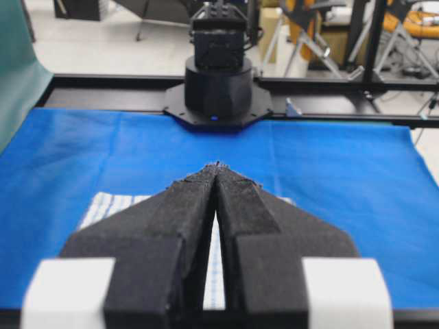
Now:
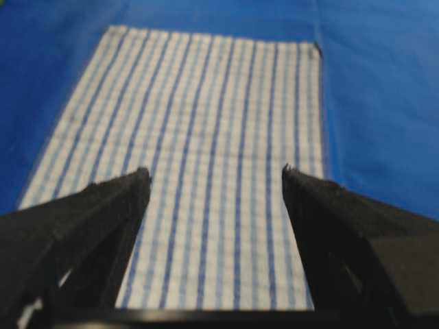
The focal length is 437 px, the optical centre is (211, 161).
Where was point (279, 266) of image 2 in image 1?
out of view
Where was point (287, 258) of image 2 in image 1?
out of view
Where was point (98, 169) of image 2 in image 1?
out of view
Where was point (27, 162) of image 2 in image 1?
out of view
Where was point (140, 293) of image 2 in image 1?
out of view
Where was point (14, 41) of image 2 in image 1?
out of view
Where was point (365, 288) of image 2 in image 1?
on the gripper
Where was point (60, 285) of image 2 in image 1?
on the gripper
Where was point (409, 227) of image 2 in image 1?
on the gripper
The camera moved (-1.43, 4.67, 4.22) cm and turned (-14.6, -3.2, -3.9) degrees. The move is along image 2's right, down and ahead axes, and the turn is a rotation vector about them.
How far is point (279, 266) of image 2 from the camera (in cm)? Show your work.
In image 1: out of view, so can't triangulate
Depth by eye ≈ 33.3 cm
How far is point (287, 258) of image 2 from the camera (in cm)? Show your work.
In image 1: out of view, so can't triangulate
Depth by eye ≈ 33.8 cm
